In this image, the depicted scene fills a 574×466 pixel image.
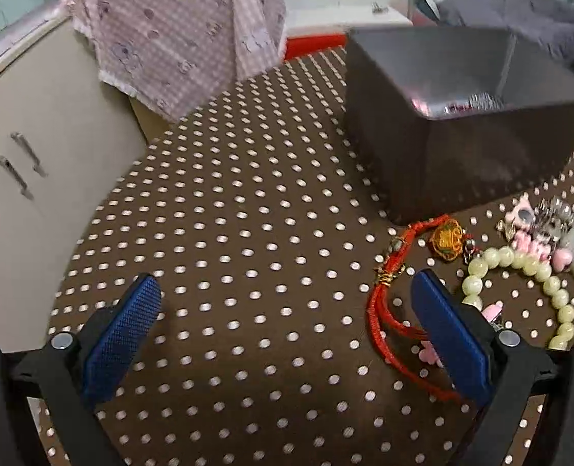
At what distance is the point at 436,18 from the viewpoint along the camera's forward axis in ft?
3.354

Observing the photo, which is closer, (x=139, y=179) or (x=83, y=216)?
(x=139, y=179)

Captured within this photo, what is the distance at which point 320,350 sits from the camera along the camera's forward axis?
0.123 metres

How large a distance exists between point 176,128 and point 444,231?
194 millimetres

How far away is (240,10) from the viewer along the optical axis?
24.50 inches

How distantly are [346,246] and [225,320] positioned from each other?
6.7cm

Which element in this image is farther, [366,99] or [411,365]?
[366,99]

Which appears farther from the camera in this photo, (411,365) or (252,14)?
(252,14)

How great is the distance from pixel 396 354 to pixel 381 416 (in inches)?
1.06

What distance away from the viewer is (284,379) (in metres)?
0.118

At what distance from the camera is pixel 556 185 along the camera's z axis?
0.500ft

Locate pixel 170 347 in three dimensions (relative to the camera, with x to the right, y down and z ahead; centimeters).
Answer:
(-5.1, 5.2, 12.8)

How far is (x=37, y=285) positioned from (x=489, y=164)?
732mm

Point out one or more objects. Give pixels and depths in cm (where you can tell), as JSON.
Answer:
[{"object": "grey box", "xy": [463, 137], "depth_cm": 10.7}, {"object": "red cord bracelet", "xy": [392, 305]}, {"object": "tabletop", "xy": [259, 228], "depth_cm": 16.0}]

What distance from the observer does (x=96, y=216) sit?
0.175 meters

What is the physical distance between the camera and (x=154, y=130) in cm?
97.1

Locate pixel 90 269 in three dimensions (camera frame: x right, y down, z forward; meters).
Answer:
(-0.112, 0.025, 0.156)

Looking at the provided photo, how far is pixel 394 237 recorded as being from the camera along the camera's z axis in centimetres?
15.0
